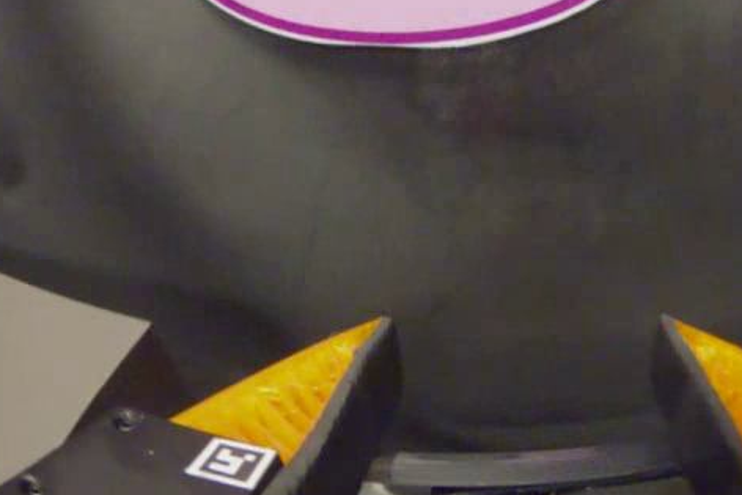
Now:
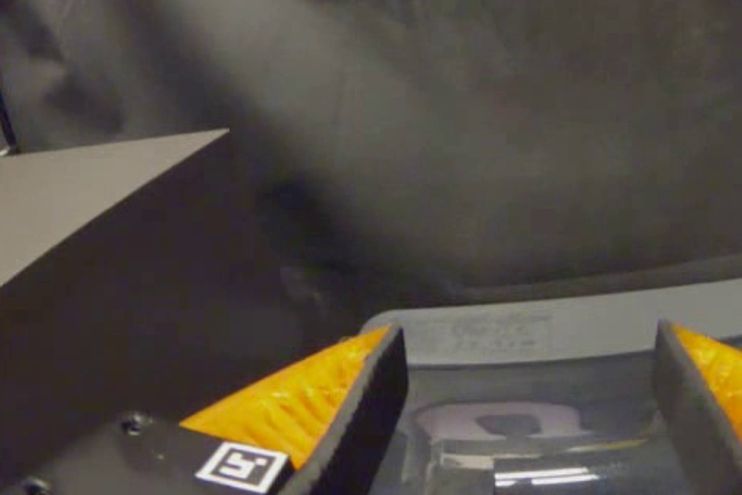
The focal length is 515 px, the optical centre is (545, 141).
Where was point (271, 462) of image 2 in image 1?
on the gripper
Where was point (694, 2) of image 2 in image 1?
out of view
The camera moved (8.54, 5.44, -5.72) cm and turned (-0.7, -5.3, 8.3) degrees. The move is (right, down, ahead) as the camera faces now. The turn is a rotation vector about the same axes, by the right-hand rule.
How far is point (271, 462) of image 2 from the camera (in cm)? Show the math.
Match in image 1: it moves with the camera, so can't triangulate
Estimated depth ≈ 6.2 cm
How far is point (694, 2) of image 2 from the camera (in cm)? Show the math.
Match in image 1: out of view, so can't triangulate
Estimated depth ≈ 30.1 cm
